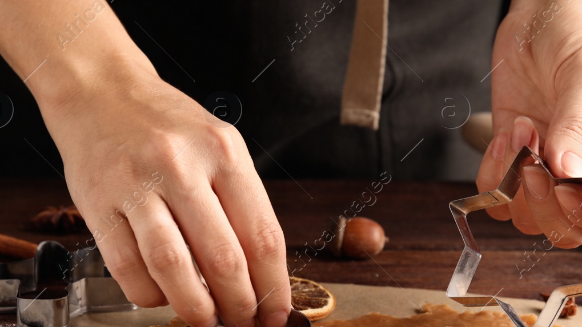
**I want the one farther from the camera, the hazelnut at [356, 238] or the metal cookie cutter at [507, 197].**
The hazelnut.

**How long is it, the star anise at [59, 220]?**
Around 2.7 centimetres.

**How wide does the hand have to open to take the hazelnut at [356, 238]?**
Around 2.0 centimetres.

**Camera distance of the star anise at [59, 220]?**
Around 51.7 centimetres.

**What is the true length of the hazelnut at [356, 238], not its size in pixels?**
Around 2.9 centimetres.

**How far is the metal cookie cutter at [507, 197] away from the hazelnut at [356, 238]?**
Around 11.4 centimetres.

